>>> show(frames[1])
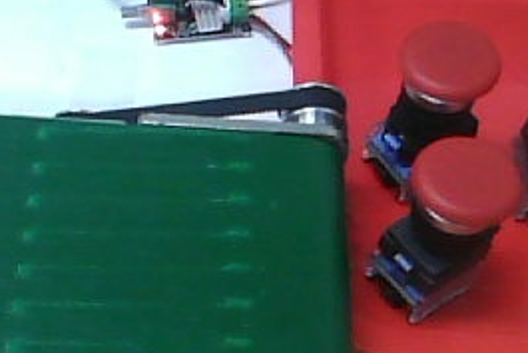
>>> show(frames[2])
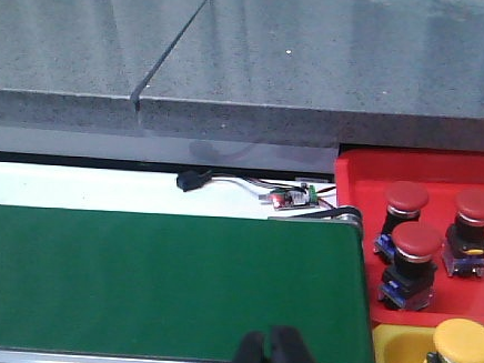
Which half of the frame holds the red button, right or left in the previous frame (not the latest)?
Right
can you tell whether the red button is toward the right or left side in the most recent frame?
Right
